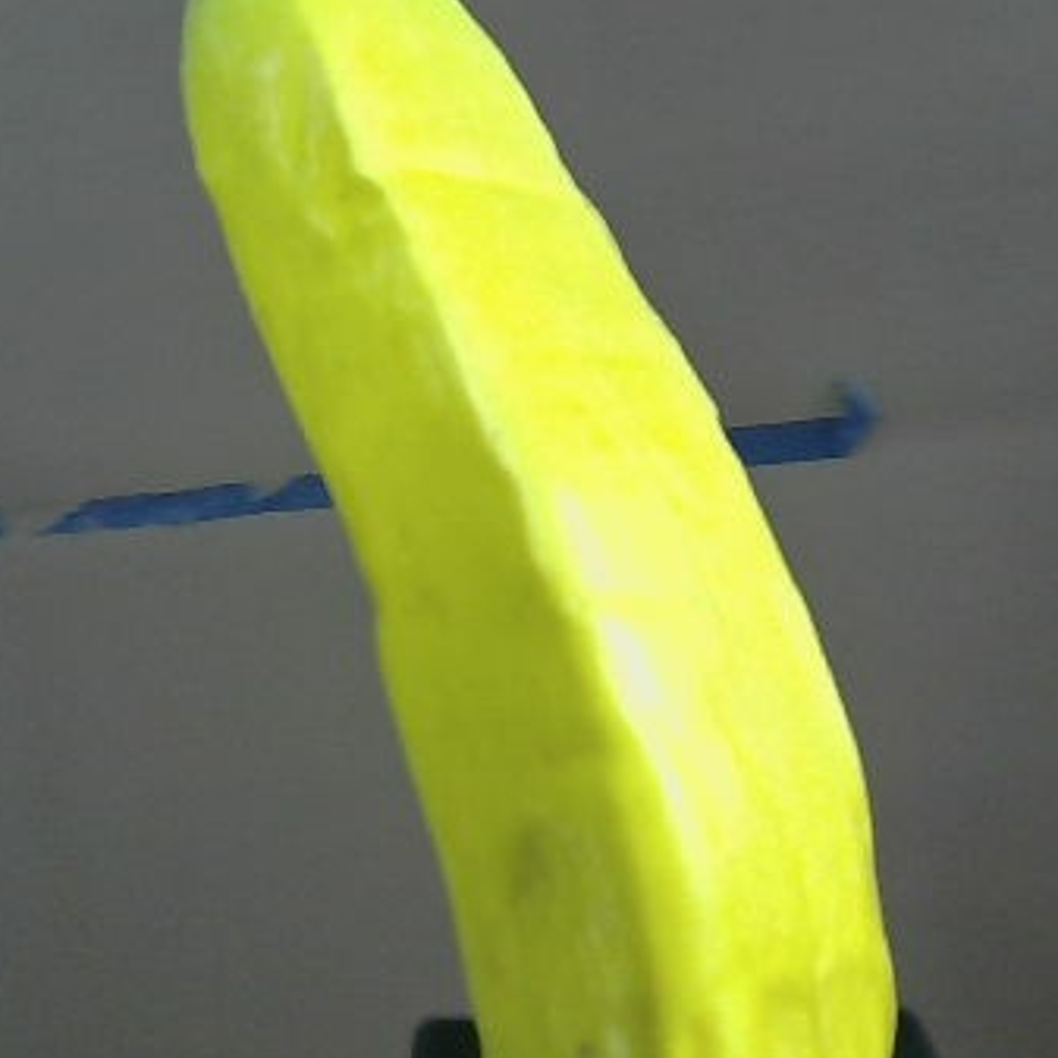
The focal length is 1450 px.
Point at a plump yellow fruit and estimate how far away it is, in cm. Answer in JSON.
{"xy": [632, 758], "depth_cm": 11.0}
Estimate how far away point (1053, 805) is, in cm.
32.8
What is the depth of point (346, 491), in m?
0.13
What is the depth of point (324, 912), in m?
0.41
